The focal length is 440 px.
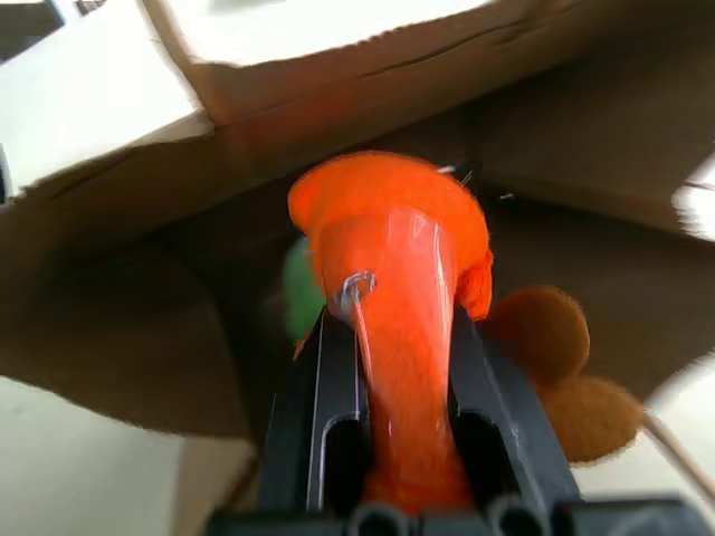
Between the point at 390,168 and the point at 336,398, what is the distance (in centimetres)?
5.0

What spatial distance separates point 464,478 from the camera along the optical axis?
5.8 cm

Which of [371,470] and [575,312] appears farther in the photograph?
[575,312]

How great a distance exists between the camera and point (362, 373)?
2.61 inches

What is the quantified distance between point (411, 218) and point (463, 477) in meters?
0.044

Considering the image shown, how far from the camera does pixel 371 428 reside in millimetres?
62

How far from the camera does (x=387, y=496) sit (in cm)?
5.8

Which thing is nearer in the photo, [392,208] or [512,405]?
[512,405]

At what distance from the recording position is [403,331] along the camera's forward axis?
66 mm

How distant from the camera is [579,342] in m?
0.082

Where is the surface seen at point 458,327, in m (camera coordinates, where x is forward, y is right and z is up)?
(0.074, 0.018, -0.010)

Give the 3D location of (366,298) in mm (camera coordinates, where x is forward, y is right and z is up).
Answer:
(70, 2, -5)

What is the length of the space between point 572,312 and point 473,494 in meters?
0.044

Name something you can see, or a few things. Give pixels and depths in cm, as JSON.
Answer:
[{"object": "orange plush toy", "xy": [391, 240], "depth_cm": 7.6}]

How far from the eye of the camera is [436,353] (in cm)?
6.5

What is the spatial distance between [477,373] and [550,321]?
0.095 feet

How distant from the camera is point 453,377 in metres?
0.064

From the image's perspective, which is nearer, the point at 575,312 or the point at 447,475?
the point at 447,475
